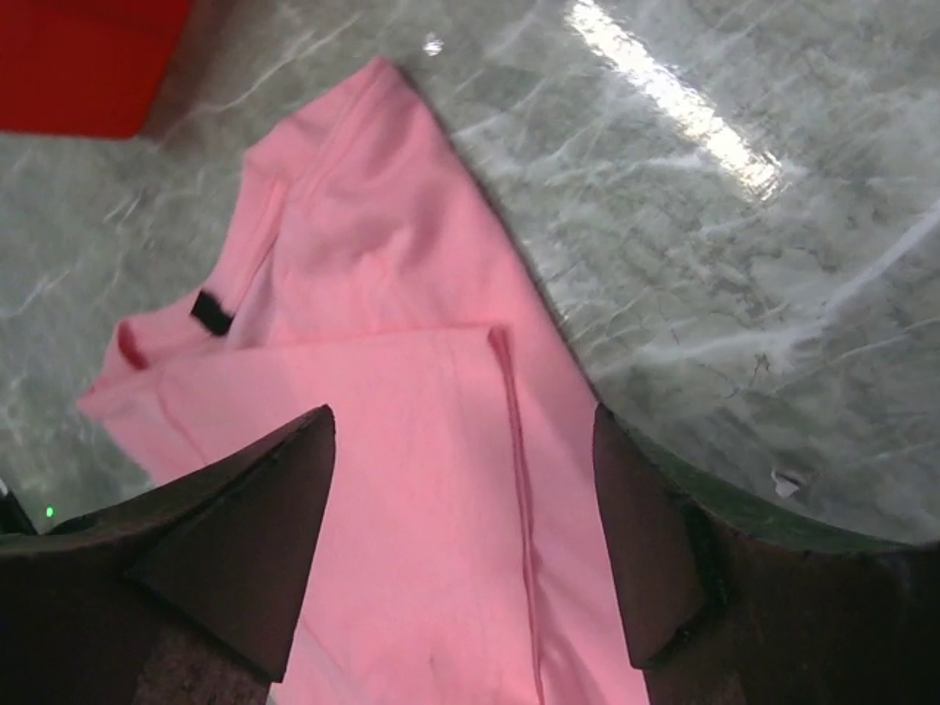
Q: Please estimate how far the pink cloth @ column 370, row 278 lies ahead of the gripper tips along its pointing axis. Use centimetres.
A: Around 7.9 cm forward.
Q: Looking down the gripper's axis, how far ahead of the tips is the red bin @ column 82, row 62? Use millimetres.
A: 146 mm.
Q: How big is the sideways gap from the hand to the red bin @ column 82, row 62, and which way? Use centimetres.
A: Roughly 15.1 cm to the left for the red bin @ column 82, row 62.
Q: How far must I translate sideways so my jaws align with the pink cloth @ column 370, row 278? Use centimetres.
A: My estimate is 3.7 cm to the left.
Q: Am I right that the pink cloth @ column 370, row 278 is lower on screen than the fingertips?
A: No.
